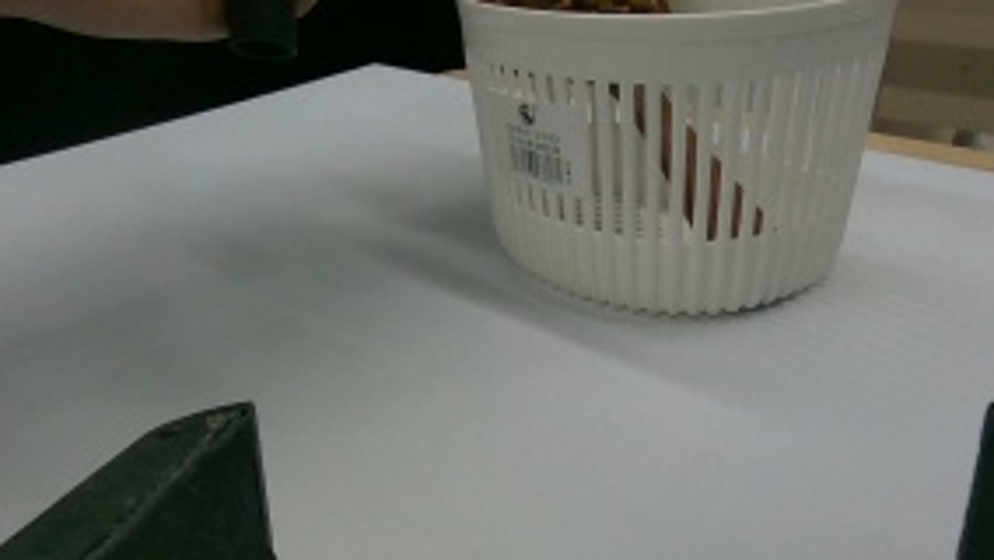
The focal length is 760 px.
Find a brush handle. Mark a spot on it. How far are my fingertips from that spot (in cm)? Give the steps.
Where the fingertips would meet: at (604, 428), depth ≈ 11.2 cm
Brush handle: at (274, 33), depth ≈ 27.6 cm
Forward = object depth - fingertip depth = 27.6 - 11.2 = 16.4 cm
Right of the fingertips ≈ -10.7 cm
Down from the fingertips ≈ -13.4 cm
Total distance = √(forward² + right² + down²) = √(16.4² + (-10.7)² + (-13.4)²) = 23.7 cm
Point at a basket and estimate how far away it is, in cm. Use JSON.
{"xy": [673, 124], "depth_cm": 23.1}
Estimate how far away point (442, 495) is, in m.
0.21
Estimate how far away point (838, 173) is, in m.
0.26
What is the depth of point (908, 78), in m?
1.34
